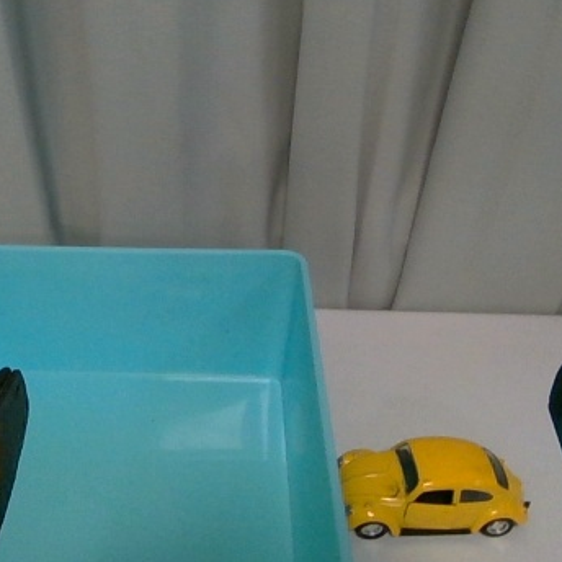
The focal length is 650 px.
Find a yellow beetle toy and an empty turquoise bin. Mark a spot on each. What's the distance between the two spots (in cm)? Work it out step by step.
Yellow beetle toy: pixel (432, 487), depth ≈ 33.9 cm
Empty turquoise bin: pixel (311, 392), depth ≈ 32.2 cm
Gap across the image ≈ 8.5 cm
Depth gap = 33.9 − 32.2 = 1.7 cm
Distance = √(gap across the image² + depth gap²) = √(8.5² + 1.7²) = 8.7 cm
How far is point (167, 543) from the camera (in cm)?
35.2
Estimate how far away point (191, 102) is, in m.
0.423
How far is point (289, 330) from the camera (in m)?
0.417
